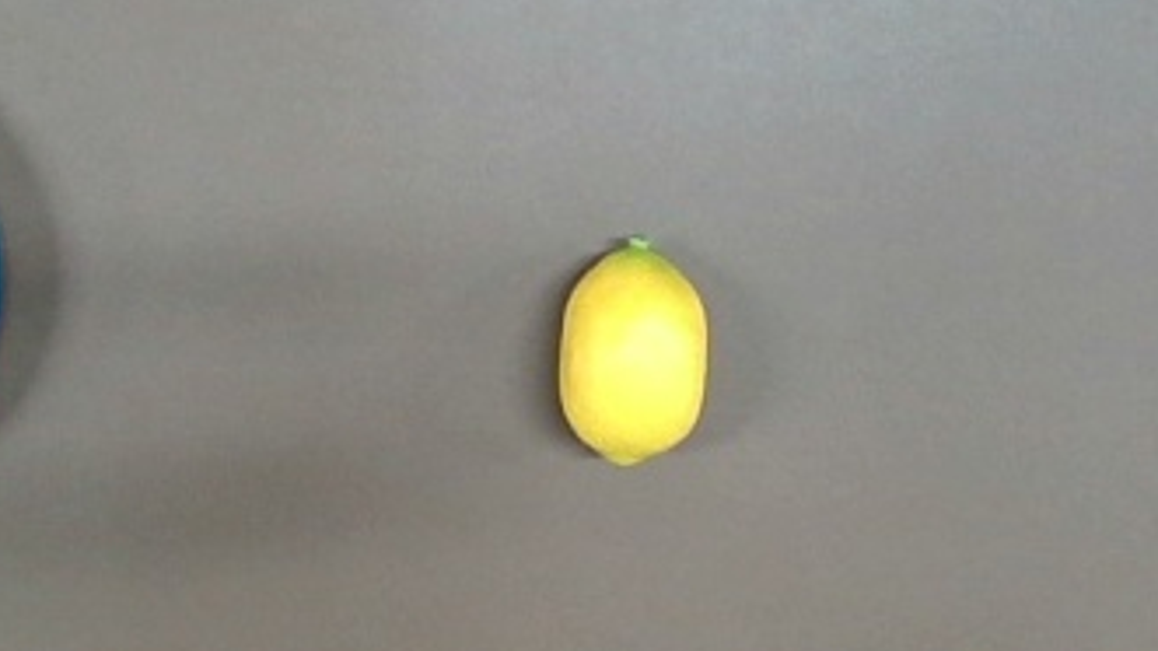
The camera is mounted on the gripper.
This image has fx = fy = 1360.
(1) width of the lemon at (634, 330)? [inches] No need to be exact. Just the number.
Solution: 2
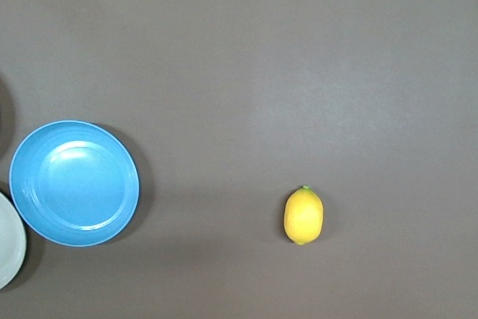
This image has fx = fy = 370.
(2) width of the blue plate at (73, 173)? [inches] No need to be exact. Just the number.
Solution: 8
